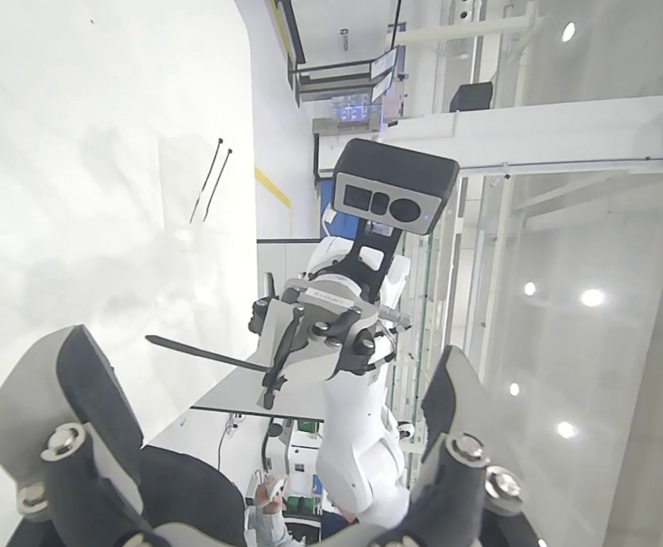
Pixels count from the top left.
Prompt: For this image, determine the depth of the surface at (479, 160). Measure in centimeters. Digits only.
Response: 402.8

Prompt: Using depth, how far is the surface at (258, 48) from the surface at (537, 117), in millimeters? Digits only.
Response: 2684

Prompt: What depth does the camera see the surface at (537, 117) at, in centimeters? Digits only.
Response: 377.0

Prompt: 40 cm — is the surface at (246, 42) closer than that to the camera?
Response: no

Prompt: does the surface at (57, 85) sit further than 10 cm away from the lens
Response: yes

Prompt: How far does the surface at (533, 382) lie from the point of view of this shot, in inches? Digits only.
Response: 170.9

